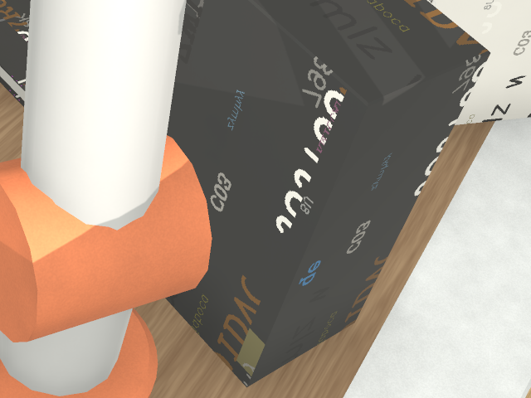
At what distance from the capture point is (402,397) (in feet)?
1.682

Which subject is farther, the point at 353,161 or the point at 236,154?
the point at 236,154

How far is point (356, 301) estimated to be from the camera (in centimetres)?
51.2

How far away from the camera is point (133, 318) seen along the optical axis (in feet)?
1.496

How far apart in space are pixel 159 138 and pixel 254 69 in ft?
0.223

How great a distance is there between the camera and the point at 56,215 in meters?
0.361

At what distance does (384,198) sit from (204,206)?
9.1 centimetres

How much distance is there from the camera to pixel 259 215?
44.5 cm

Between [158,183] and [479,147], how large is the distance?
12.18 inches

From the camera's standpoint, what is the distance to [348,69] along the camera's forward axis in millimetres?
394

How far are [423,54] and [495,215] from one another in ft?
0.723

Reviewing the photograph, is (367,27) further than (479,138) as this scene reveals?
No

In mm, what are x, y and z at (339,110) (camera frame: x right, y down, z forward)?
(25, -29, 394)

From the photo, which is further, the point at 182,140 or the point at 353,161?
the point at 182,140

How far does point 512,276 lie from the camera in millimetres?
585

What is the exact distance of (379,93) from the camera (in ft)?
1.278

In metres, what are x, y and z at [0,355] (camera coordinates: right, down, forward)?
(-0.095, 0.056, 0.426)
